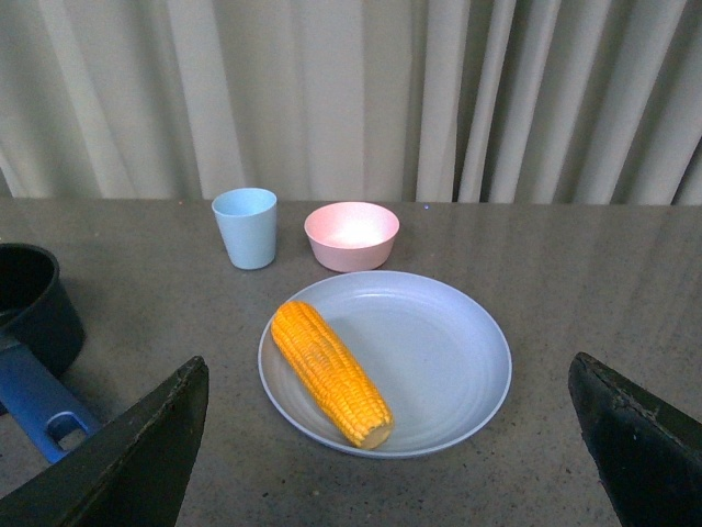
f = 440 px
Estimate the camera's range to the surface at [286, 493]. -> The range from the camera to the surface at [286, 493] is 312 mm.
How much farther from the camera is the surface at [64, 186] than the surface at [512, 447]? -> The surface at [64, 186] is farther from the camera than the surface at [512, 447] by 416 mm.
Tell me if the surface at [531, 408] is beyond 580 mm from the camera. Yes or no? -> No.
